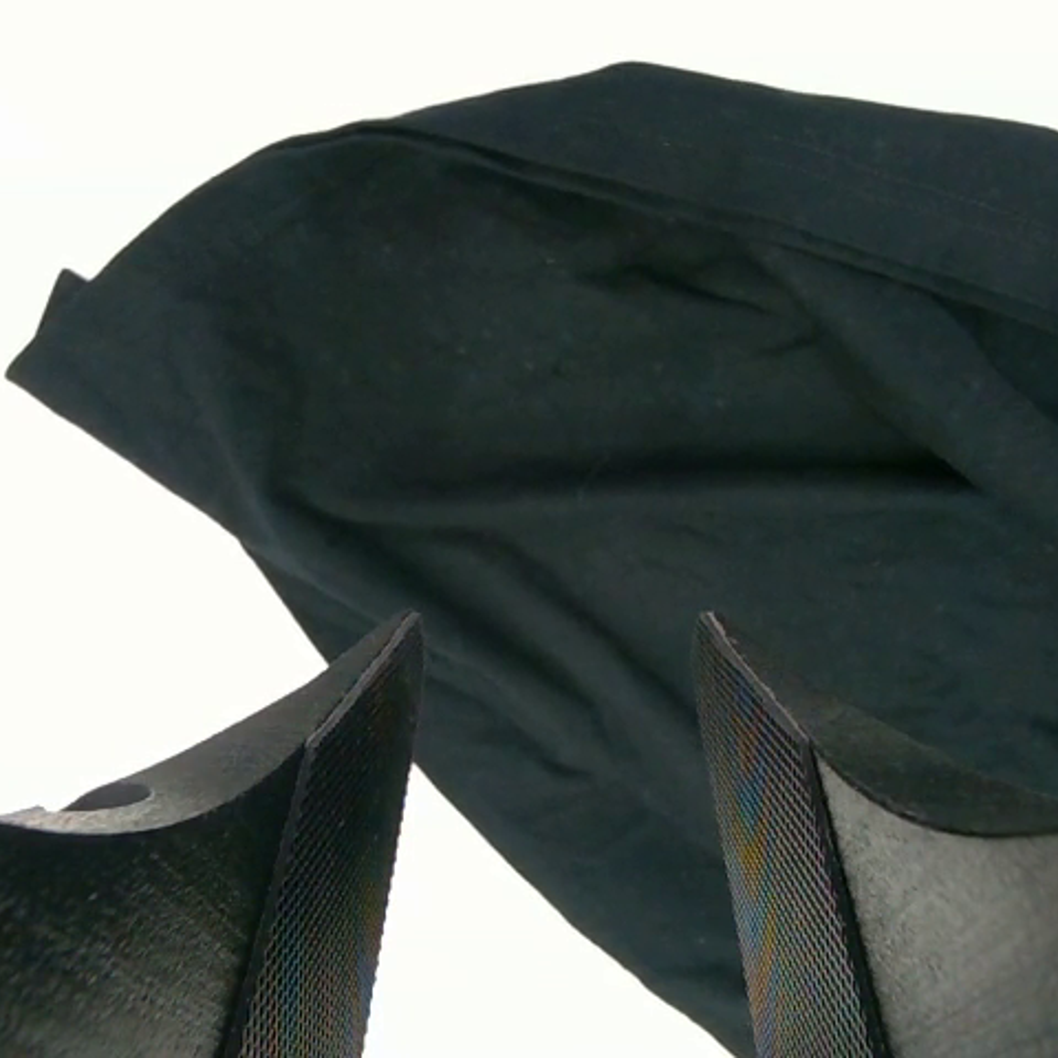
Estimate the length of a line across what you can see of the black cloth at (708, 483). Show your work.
Actual size: about 27.8 cm
Edges: (428, 773), (1050, 133)
Size in pixels = sqrt((1050 - 428)^2 + (773 - 133)^2) = 892 px
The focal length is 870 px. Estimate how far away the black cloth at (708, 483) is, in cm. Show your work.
Depth = focal length * actual size / size in pixels = 870 * 27.8 / 892 = 27.1 cm
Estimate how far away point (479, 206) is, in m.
0.245
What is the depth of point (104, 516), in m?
0.280
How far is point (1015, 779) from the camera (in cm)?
30.6
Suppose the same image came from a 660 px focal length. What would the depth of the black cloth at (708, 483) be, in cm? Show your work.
Depth = focal length * actual size / size in pixels = 660 * 27.8 / 892 = 20.6 cm
